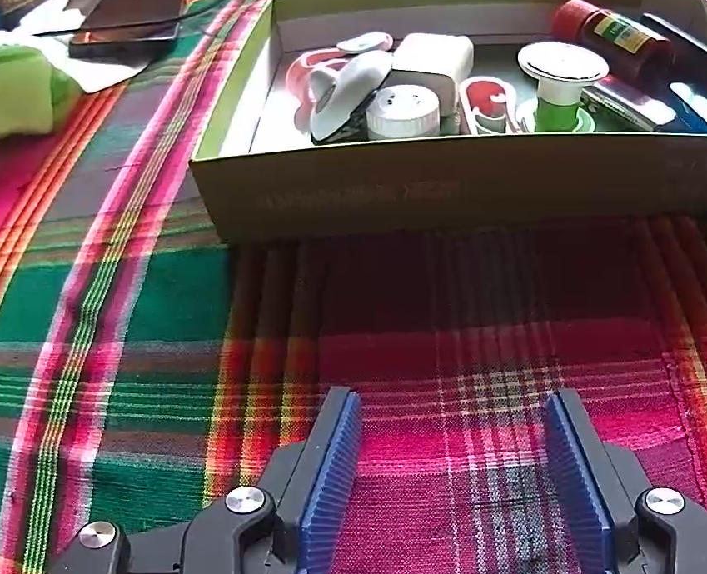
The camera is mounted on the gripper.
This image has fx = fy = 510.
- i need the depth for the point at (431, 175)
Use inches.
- about 5.7in
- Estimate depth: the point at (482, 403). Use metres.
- about 0.126m
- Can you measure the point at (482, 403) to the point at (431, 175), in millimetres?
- about 66mm
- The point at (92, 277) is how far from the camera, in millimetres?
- about 177mm
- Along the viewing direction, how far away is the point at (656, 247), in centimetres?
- about 14.7cm
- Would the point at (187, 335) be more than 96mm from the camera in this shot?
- yes
